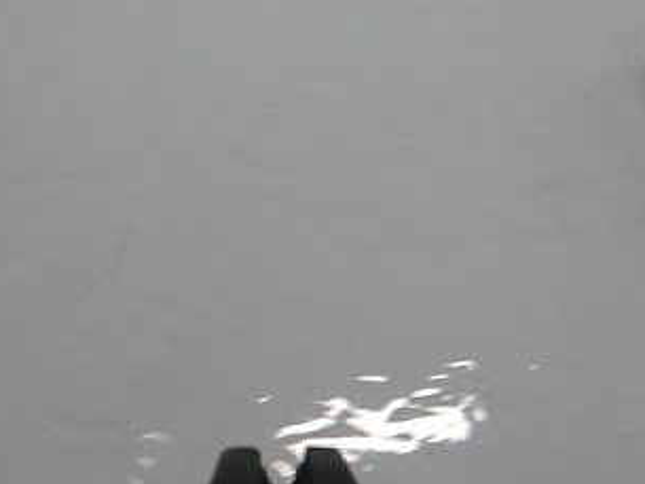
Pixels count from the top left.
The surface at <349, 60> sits thirty-one centimetres from the camera.
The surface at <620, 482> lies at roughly twenty-nine centimetres from the camera.
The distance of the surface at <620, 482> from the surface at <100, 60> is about nineteen centimetres.
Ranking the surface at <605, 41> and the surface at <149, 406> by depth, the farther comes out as the surface at <605, 41>.
